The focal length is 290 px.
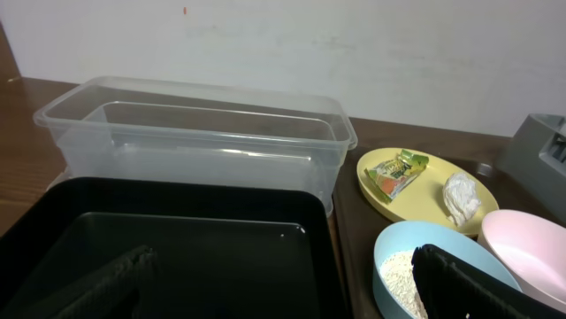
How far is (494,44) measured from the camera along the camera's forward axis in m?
0.53

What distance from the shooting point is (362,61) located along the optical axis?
55.8 centimetres

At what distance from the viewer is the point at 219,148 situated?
0.966 ft

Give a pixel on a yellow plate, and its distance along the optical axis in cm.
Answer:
(423, 202), 38.4 cm

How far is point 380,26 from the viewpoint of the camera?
0.53 m

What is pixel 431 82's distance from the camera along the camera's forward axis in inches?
22.59

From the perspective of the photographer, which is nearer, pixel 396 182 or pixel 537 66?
pixel 396 182

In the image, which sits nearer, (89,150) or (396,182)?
(89,150)

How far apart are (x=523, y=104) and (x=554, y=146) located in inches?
9.01

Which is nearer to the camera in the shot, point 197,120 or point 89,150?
point 89,150

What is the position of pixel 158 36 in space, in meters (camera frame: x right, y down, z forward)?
(-0.242, -0.236, 0.546)

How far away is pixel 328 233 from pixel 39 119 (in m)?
0.30

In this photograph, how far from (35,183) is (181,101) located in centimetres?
20.0

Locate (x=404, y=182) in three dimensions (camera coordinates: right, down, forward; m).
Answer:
(0.166, 0.032, 0.400)

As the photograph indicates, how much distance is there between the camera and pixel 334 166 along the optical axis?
12.27 inches

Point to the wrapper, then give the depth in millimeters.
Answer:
[395, 171], 421 millimeters

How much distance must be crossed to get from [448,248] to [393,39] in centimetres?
40.5

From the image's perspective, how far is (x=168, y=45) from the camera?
0.55 metres

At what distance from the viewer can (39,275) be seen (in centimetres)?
24.2
